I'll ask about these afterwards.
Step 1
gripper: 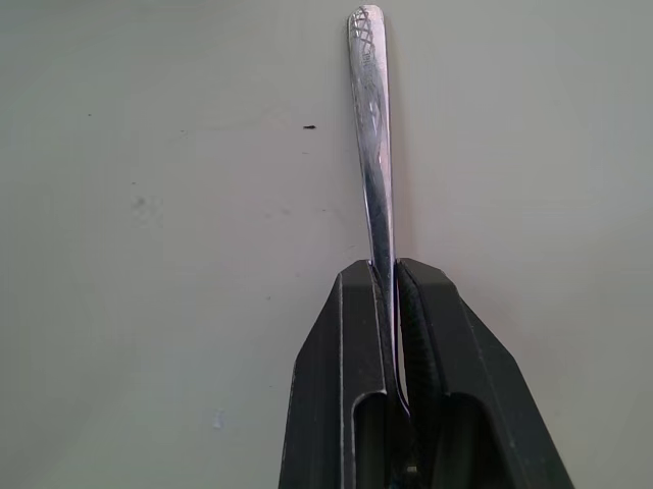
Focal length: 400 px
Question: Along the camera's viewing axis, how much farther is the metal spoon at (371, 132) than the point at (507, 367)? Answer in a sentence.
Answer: The distance from the camera to the metal spoon at (371, 132) exceeds that to the point at (507, 367) by 4.9 cm.

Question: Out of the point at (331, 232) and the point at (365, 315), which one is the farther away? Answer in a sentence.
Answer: Seen from the camera, of the point at (331, 232) and the point at (365, 315) the further one is the point at (331, 232).

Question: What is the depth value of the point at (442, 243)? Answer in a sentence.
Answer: The point at (442, 243) appears at a camera distance of 10.8 cm.

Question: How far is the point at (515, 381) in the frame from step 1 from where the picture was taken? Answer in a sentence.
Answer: The camera sees the point at (515, 381) in the frame from step 1 at a depth of 6.2 cm.

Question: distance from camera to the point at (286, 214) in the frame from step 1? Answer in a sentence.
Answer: The distance between the camera and the point at (286, 214) in the frame from step 1 comes out to 11.8 cm.

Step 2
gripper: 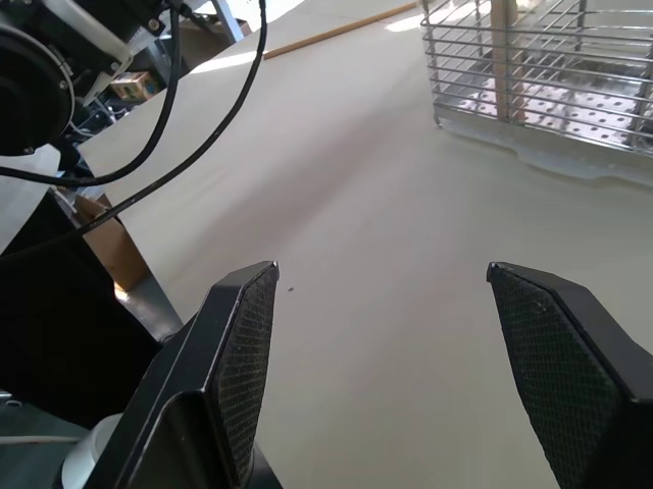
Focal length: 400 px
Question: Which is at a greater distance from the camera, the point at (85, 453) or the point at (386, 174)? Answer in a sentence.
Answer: Between the point at (386, 174) and the point at (85, 453), the one that lies farther from the camera is the point at (85, 453).

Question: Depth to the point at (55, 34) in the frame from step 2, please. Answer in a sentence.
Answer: Seen from the camera, the point at (55, 34) in the frame from step 2 lies at a depth of 22.7 cm.

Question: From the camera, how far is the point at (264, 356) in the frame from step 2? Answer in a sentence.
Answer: The distance between the lens and the point at (264, 356) in the frame from step 2 is 8.7 cm.

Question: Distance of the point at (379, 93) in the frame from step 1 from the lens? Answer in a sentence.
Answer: The camera is separated from the point at (379, 93) in the frame from step 1 by 11.2 cm.

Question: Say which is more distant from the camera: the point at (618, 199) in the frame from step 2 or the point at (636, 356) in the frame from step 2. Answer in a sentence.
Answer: Comparing the point at (618, 199) in the frame from step 2 with the point at (636, 356) in the frame from step 2, the object at greater depth is the point at (618, 199) in the frame from step 2.

